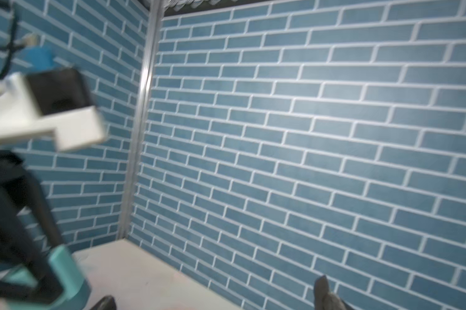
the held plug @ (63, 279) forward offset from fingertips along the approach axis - 3.9 cm.
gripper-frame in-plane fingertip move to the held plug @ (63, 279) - 10.5 cm left, 3.4 cm down.
